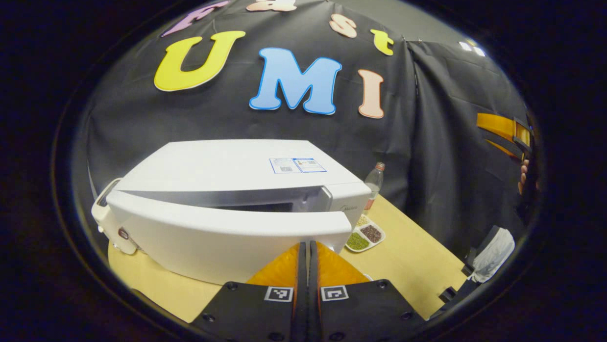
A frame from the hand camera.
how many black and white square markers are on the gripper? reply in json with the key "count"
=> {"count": 2}
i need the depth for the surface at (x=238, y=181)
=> 21.0 centimetres
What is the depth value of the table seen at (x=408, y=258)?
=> 36.3 centimetres
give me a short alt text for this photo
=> a gripper with orange fingers in front of a white appliance on a light table, with colourful letters on a black backdrop.
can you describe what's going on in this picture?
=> a fisheye view shows a boxy white appliance with its front partly open, sitting on a light tabletop with a clear bottle and a small divided tray beside it. colourful letters are stuck on a black cloth backdrop behind it. a gripper with orange fingers reaches in from the bottom.
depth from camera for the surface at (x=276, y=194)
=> 21.7 centimetres
